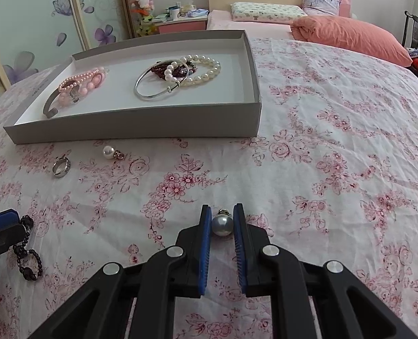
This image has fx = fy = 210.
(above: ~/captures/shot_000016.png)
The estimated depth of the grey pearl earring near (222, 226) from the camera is 0.117 meters.
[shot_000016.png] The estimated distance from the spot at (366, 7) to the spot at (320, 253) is 2.762 meters.
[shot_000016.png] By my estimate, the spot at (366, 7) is 1.273 meters from the camera.
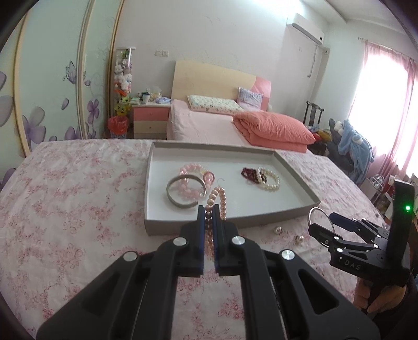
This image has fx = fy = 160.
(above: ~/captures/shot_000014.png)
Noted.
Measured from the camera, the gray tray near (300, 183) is 0.331 meters away.
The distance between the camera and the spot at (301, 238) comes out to 0.218 meters.
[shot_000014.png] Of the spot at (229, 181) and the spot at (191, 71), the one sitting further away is the spot at (191, 71).
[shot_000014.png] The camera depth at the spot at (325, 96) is 2.157 meters.
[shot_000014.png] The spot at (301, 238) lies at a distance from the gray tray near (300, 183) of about 0.153 meters.
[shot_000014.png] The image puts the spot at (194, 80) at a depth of 1.881 meters.
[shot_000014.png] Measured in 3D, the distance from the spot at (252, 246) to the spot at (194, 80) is 2.201 meters.
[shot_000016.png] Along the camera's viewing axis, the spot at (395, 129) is 0.165 meters out.
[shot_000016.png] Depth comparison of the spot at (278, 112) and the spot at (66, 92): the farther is the spot at (66, 92).
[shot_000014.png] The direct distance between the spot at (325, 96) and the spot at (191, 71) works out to 2.425 meters.
